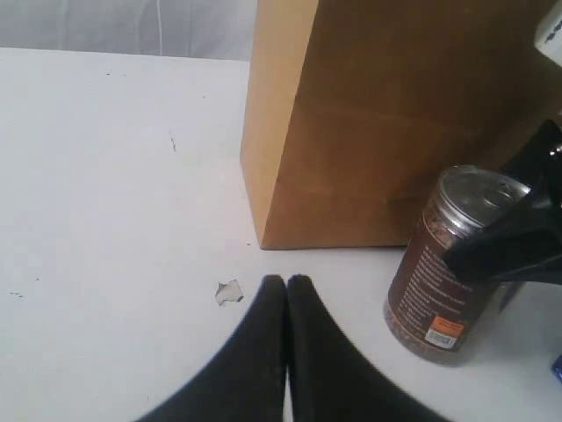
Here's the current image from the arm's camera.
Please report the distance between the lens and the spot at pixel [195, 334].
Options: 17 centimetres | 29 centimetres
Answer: 29 centimetres
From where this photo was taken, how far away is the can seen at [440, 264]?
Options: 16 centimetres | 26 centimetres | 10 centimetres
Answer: 26 centimetres
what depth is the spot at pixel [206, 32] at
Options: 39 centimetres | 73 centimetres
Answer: 73 centimetres
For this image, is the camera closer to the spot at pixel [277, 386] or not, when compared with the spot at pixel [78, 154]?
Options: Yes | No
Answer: Yes
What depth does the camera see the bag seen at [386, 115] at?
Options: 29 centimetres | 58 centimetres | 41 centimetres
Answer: 29 centimetres
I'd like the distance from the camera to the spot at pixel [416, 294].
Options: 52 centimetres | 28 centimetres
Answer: 28 centimetres
